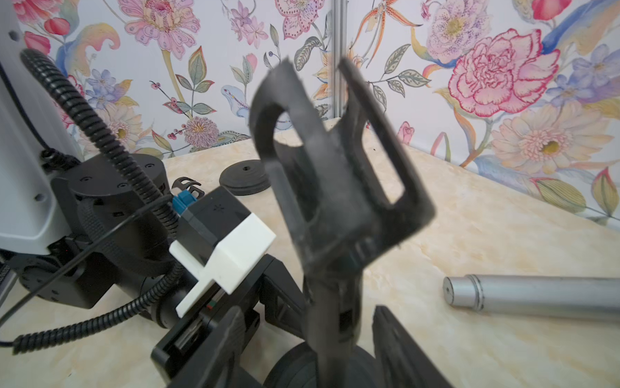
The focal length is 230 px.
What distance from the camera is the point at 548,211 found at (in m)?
0.352

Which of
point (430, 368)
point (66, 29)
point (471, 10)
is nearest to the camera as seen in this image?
point (430, 368)

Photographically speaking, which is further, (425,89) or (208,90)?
(208,90)

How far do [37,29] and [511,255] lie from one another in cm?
86.7

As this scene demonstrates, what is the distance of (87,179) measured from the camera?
16.1 cm

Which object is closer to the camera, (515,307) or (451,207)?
(515,307)

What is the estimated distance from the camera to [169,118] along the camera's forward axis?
598 millimetres

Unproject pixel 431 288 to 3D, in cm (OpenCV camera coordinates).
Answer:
(13.5, 9.8, 26.3)

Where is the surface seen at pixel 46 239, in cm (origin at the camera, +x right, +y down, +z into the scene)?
(-18.3, 3.0, 16.0)

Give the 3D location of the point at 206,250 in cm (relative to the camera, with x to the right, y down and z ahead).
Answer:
(-5.7, 2.9, 12.8)

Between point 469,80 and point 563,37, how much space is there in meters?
0.128

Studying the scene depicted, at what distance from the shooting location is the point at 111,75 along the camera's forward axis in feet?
1.679

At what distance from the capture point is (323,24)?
67.3 centimetres

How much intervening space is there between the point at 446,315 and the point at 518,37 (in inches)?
16.33

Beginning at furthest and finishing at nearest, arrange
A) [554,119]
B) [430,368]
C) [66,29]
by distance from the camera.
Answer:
[66,29] > [554,119] > [430,368]

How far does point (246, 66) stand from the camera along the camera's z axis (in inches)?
24.75

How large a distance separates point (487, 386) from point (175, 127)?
0.723 meters

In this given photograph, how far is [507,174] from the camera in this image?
17.19 inches

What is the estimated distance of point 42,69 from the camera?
11.1 cm

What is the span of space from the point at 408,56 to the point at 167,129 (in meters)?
0.623

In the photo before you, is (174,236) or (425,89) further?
(425,89)

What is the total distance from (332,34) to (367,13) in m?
0.127

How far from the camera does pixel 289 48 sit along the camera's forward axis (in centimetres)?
65.9
